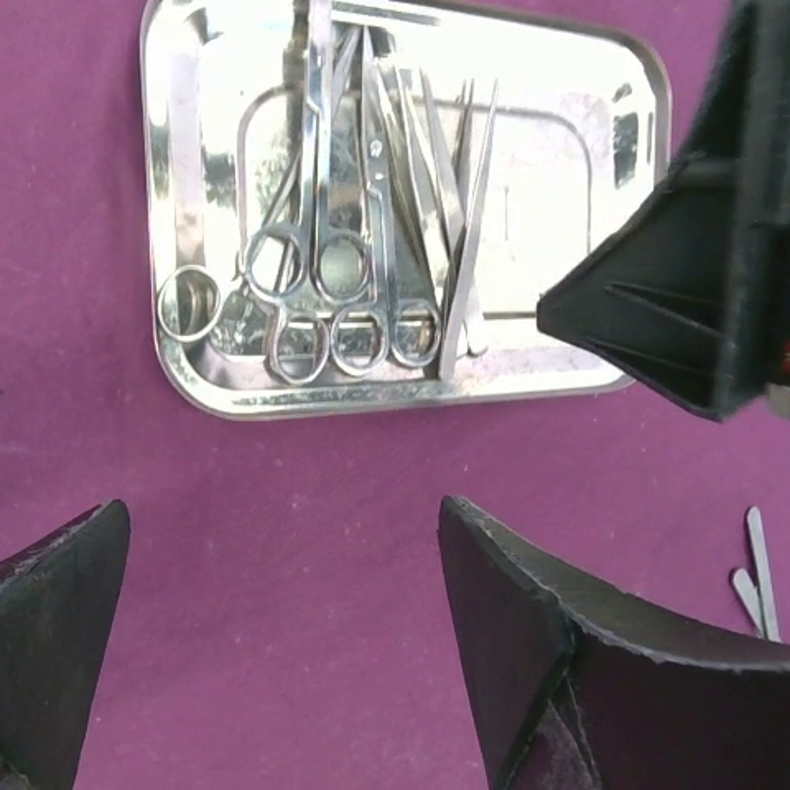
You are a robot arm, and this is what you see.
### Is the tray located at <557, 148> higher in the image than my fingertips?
Yes.

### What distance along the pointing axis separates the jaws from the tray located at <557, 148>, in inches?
Roughly 7.9 in.

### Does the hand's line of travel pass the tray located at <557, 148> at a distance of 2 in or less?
No.

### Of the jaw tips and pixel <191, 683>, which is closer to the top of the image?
The jaw tips.

